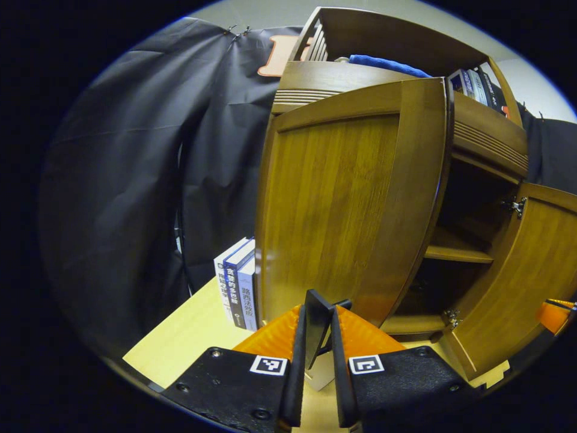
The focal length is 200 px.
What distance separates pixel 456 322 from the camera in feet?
0.91

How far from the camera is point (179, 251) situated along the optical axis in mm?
672

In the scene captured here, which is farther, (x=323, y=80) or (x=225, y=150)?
(x=225, y=150)

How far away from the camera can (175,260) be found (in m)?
0.66

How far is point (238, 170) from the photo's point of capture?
2.144ft

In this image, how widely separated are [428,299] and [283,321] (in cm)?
61.2

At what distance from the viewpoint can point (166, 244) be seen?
2.003 feet

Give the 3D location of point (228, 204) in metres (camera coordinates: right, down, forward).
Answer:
(-0.225, -0.049, 0.695)

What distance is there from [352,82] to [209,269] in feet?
2.77

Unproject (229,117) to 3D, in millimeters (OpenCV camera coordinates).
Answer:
(-228, -402, 593)

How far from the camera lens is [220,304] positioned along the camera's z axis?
0.55 metres

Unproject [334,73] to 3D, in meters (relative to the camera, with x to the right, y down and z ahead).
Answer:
(0.062, -0.270, 0.226)

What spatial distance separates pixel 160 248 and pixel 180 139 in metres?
0.42

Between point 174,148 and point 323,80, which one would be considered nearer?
point 323,80

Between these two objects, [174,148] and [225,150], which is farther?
[225,150]

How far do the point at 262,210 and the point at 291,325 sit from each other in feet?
0.77

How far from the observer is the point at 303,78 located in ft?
0.80

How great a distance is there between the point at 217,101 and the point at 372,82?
1.900ft

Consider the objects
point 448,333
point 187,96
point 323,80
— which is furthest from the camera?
point 187,96

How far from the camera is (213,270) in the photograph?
29.91 inches

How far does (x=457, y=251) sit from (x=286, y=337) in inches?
15.50

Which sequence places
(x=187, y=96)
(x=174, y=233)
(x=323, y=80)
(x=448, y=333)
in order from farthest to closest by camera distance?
(x=174, y=233), (x=187, y=96), (x=448, y=333), (x=323, y=80)

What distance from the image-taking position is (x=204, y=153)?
60.0cm
